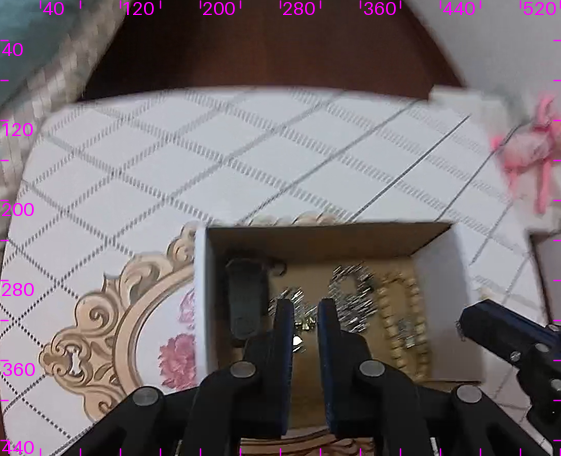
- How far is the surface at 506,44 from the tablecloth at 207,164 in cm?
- 102.8 cm.
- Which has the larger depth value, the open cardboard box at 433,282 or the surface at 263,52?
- The surface at 263,52.
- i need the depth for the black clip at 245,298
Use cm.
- 18.4 cm.
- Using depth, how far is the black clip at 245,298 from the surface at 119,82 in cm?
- 101.0 cm.
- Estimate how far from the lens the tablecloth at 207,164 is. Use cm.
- 27.8 cm.
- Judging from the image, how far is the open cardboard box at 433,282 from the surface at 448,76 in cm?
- 117.3 cm.
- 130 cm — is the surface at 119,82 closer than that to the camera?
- Yes.
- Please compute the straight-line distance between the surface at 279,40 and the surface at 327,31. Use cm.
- 22.5 cm.
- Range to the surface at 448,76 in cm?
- 103.1 cm.
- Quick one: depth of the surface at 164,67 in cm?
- 92.0 cm.
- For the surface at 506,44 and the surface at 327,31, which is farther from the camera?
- The surface at 327,31.
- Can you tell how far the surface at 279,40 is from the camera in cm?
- 103.3 cm.
